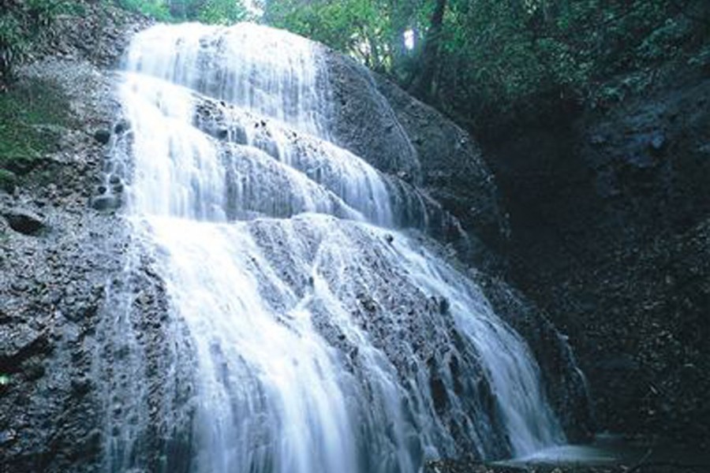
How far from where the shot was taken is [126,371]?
14.3 ft

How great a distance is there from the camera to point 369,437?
5.00m

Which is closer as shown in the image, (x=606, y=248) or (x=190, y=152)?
(x=190, y=152)

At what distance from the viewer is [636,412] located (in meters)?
8.89

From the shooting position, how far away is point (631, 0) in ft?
34.3

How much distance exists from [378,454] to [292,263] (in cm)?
240

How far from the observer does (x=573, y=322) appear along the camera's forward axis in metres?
10.5

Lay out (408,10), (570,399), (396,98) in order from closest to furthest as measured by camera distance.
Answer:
(570,399) < (396,98) < (408,10)

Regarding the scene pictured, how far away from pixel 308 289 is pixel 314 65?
747 centimetres

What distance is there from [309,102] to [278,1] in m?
14.7

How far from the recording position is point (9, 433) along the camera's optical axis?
368 centimetres

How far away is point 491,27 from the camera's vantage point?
12523 millimetres

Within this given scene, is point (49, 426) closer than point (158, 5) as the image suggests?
Yes

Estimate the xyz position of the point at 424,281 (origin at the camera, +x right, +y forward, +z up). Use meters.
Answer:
(0.96, 7.79, -0.61)

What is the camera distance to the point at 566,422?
7828 millimetres

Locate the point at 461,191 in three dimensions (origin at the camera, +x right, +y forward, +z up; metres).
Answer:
(2.05, 11.00, 0.86)

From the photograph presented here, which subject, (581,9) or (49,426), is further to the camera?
(581,9)

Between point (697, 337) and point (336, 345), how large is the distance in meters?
6.30

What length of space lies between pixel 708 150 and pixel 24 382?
414 inches

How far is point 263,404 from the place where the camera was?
15.2ft

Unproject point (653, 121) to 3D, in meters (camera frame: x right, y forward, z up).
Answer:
(5.62, 10.71, 2.16)

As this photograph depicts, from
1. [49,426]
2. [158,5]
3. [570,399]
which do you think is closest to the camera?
[49,426]

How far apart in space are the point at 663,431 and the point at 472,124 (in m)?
7.20
